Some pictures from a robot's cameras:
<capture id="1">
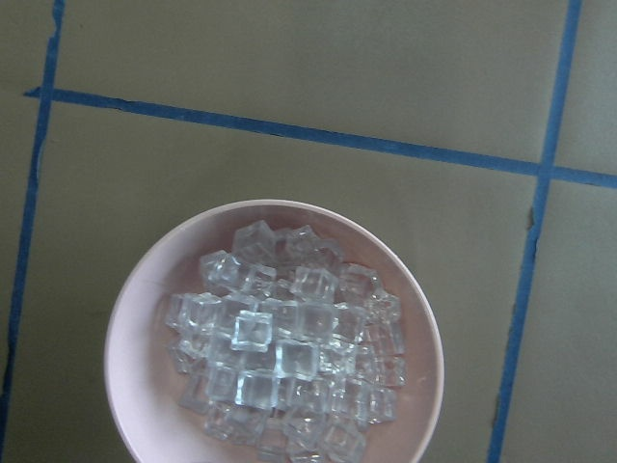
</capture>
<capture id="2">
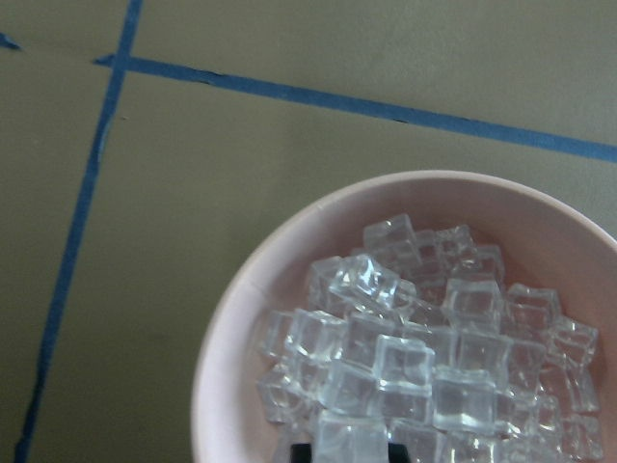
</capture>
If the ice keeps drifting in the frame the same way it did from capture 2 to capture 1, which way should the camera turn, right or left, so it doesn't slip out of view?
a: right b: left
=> b
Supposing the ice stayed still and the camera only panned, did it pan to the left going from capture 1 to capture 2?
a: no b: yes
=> b
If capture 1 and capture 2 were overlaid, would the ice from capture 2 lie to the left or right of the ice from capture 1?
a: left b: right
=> b
